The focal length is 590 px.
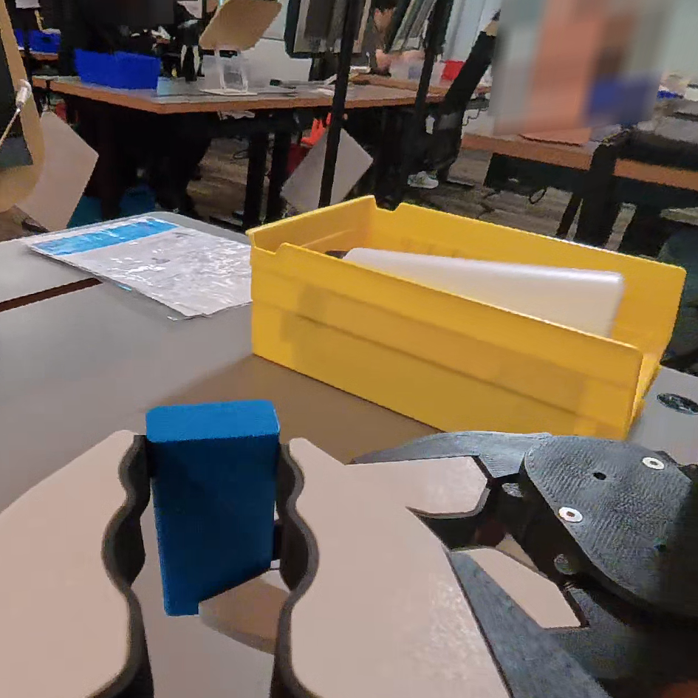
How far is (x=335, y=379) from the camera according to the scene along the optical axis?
49.5 centimetres

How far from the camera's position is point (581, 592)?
0.510 ft

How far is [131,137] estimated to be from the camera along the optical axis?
2695mm

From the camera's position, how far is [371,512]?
0.100 m

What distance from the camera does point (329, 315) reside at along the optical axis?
47.3 centimetres

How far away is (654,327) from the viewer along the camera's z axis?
1.866 ft

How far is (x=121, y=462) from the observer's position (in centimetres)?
10.6

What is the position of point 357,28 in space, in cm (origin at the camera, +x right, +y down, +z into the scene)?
(-0.7, -60.1, 136.9)

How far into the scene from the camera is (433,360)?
44.5cm

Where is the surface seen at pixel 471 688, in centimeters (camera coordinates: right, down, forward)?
(1.5, 4.1, 6.9)

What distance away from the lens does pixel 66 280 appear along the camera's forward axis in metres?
0.611

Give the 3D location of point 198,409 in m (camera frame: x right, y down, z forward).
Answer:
(-0.035, 0.014, 0.133)
